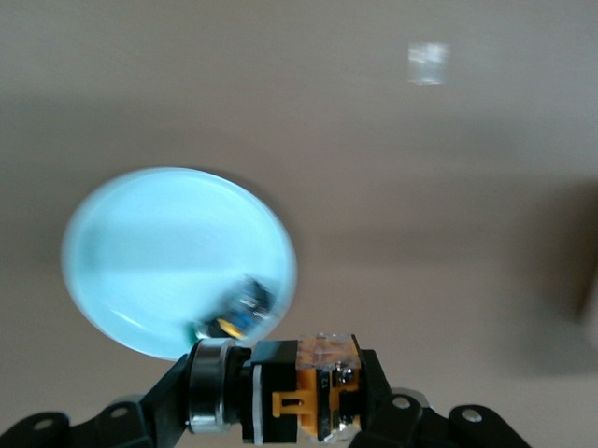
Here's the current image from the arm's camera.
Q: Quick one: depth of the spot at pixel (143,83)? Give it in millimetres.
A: 270mm
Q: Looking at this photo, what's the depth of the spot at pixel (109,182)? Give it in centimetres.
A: 29.3cm
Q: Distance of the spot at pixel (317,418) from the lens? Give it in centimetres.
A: 12.6cm
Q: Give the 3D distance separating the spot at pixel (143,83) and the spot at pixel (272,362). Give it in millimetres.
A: 238mm
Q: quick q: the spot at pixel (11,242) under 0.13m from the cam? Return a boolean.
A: false
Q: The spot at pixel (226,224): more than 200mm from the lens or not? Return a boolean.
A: true
